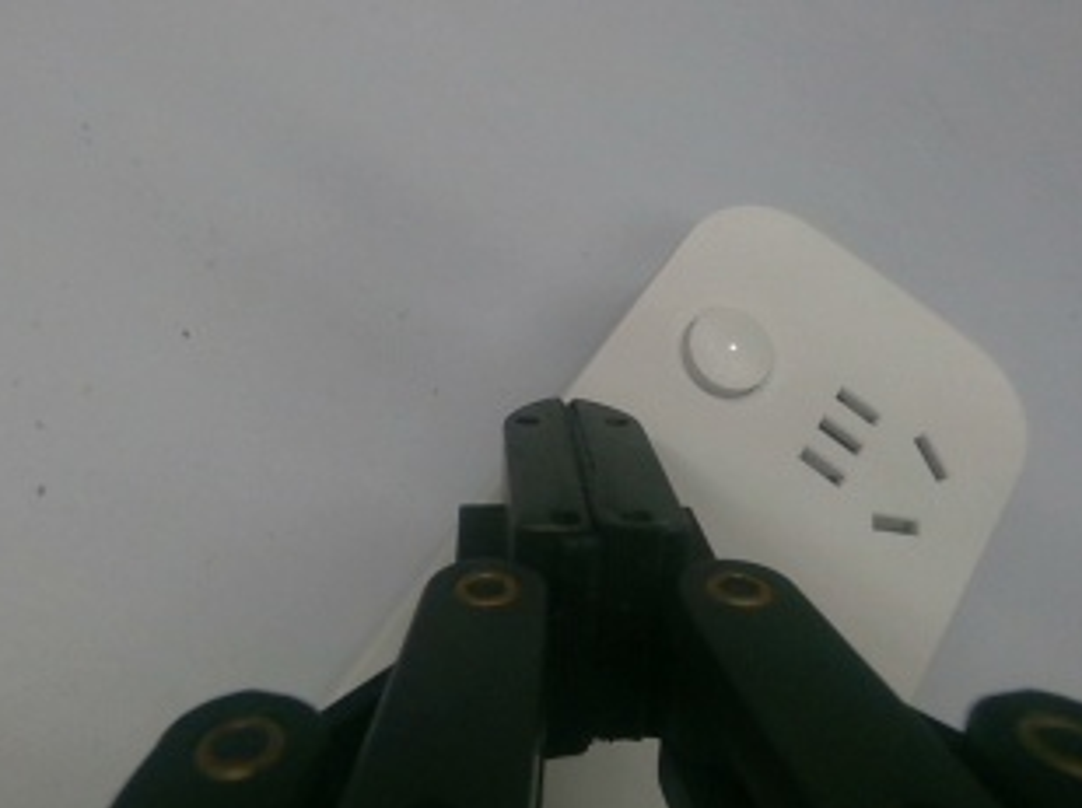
For my lab report, what is the width of the round white button? Measure in meters.

0.015

